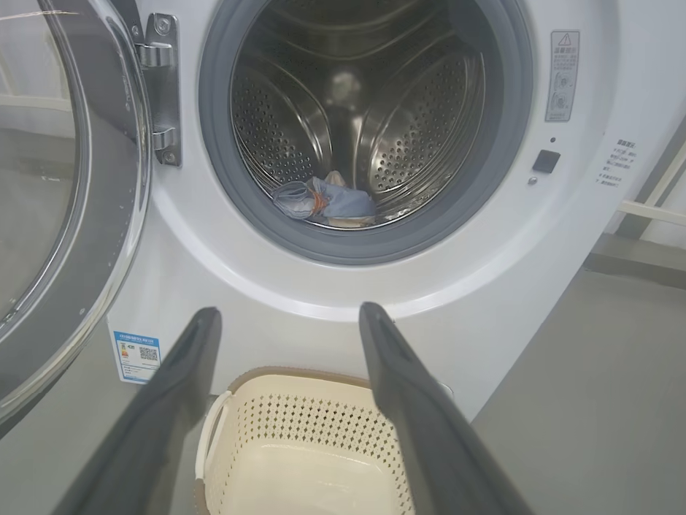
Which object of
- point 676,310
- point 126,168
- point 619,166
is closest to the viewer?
point 126,168

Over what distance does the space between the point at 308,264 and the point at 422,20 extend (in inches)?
16.88

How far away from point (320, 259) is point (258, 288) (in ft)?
0.300

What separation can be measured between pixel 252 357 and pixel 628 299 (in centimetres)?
119.4

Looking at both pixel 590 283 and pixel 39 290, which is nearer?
pixel 39 290

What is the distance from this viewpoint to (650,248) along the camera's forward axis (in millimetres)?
1444

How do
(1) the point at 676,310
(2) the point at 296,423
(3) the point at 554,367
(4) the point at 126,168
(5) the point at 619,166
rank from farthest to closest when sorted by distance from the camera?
1. (1) the point at 676,310
2. (3) the point at 554,367
3. (2) the point at 296,423
4. (5) the point at 619,166
5. (4) the point at 126,168

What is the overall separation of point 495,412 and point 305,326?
1.353ft

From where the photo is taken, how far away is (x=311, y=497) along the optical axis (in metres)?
0.473

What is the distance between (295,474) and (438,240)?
1.227ft

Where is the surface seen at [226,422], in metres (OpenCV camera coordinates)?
(-0.142, 0.202, 0.417)

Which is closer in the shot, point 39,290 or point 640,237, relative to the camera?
point 39,290

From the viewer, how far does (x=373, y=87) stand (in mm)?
631

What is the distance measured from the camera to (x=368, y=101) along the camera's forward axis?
64.6 centimetres

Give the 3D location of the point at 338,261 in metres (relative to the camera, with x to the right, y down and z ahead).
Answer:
(-0.007, 0.007, 0.452)

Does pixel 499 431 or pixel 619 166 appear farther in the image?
pixel 499 431

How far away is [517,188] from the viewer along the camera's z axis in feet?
1.345

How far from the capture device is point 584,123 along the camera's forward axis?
0.372m

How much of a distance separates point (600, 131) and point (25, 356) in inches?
19.91

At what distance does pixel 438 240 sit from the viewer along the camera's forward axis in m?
0.443

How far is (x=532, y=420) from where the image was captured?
0.674 metres

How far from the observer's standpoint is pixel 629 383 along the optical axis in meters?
0.826

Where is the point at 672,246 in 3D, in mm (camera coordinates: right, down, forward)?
(1287, -44, 1506)
